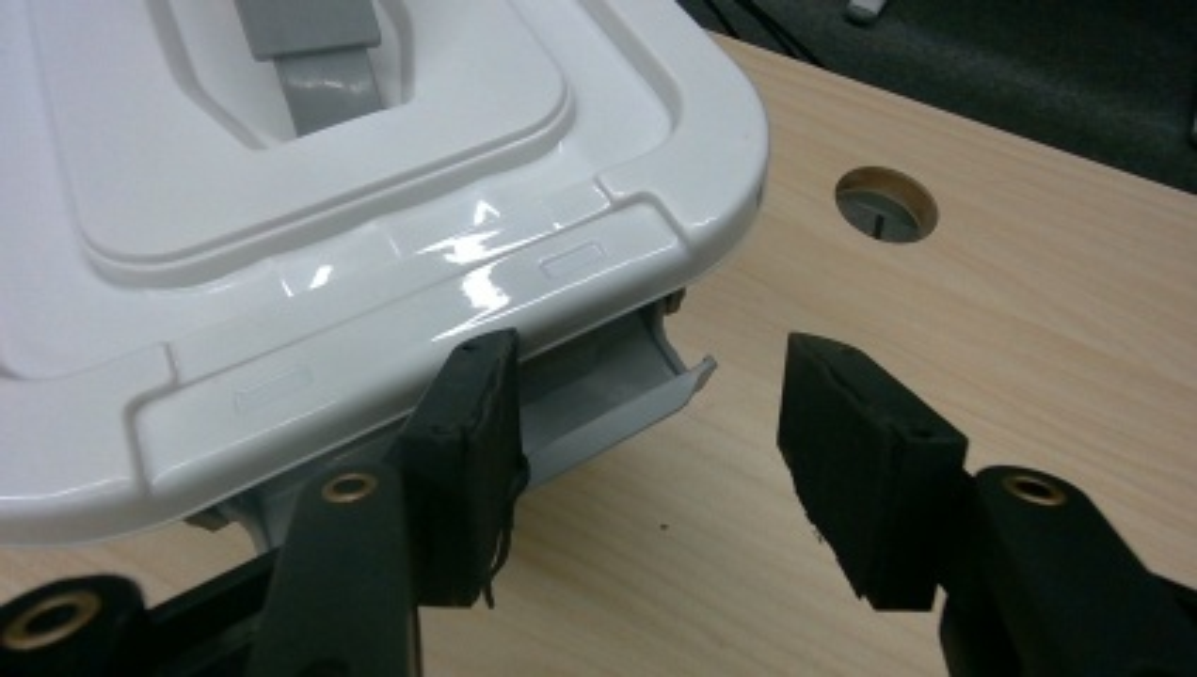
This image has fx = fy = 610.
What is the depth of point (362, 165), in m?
0.10
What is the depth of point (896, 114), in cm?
33.0
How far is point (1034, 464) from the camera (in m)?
0.23
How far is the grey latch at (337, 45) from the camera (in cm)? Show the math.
Physical size: about 2.0 cm
Endpoints: (277, 66), (378, 32)
Size in the image = sqrt((378 - 277)^2 + (66 - 32)^2) = 107 px
Distance = focal length * physical size / size in the image = 610 * 2.0 / 107 = 11.4 cm
